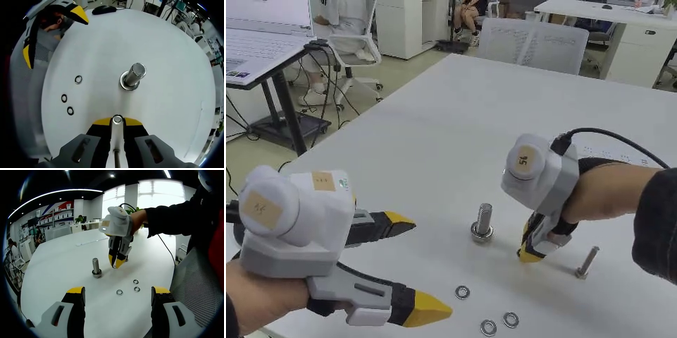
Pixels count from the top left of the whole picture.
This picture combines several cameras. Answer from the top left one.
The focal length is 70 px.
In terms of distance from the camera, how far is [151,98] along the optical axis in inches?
5.50

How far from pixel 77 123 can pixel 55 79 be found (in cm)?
12.2

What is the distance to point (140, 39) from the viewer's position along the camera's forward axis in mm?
170

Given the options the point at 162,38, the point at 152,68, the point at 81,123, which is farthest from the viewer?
the point at 162,38

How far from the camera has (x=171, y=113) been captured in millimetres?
133

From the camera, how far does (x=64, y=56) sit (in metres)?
0.159

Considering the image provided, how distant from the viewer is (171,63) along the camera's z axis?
0.519ft

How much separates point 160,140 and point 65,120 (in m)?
0.176

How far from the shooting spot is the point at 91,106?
136mm

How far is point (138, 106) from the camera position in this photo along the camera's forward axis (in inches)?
5.40

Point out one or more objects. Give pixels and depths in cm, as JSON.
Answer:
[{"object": "large bolt", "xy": [134, 73], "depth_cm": 8.1}, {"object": "small washer", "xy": [117, 119], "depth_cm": 12.7}]

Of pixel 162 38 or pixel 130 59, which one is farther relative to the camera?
pixel 162 38

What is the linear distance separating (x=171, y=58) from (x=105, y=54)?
0.191 m

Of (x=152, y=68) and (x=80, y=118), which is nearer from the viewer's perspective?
(x=80, y=118)

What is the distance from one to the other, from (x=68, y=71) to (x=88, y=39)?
105 mm

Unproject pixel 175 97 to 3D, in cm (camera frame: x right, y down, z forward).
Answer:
(15.5, 3.1, 14.0)

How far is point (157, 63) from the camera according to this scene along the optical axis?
6.12 inches

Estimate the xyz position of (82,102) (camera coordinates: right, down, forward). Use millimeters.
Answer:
(-64, 33, 137)
